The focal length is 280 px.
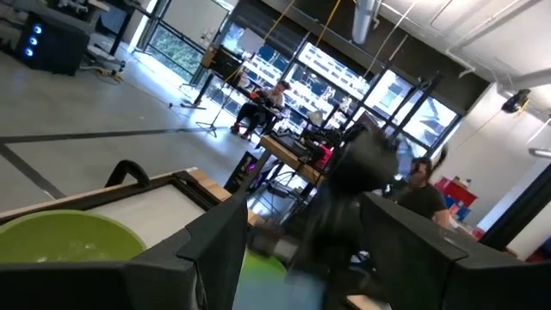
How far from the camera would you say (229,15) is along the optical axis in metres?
4.323

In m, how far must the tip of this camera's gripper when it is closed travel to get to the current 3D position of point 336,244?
0.211

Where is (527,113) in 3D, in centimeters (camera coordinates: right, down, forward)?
(297.1, -52.5, 328.4)

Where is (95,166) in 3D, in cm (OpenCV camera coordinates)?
(-136.7, 7.0, 206.5)

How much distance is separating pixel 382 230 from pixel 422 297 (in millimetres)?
22

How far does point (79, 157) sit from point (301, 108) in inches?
115.94

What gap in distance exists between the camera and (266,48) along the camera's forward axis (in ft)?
14.070

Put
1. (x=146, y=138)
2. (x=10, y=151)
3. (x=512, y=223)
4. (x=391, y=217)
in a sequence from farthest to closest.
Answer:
(x=146, y=138) > (x=10, y=151) > (x=512, y=223) > (x=391, y=217)

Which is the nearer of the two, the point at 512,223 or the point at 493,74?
the point at 512,223

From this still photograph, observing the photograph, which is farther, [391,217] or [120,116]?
[120,116]

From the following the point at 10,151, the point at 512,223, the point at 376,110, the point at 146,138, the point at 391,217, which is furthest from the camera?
the point at 376,110

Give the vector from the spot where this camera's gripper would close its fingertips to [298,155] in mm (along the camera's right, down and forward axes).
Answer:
(140, -33, 1966)

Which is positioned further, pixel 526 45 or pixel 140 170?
pixel 526 45

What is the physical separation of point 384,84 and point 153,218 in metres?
3.951

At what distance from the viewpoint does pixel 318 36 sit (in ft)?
13.601

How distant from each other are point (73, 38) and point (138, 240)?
3.299m

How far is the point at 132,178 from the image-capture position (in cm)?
69.9

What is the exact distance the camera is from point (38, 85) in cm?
254.7

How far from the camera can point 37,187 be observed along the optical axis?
5.316 feet

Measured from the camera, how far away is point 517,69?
125.66 inches

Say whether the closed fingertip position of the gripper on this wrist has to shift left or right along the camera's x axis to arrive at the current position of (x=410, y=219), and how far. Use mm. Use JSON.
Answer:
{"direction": "right", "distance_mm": 28}

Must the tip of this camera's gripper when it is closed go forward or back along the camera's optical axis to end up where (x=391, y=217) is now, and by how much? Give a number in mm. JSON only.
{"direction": "back", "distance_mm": 28}

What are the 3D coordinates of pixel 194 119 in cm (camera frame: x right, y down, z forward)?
(-127.8, -58.0, 424.4)

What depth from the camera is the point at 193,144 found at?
3561 mm

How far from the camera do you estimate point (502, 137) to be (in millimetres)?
3329

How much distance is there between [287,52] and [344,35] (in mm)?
881

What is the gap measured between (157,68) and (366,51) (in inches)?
131.85
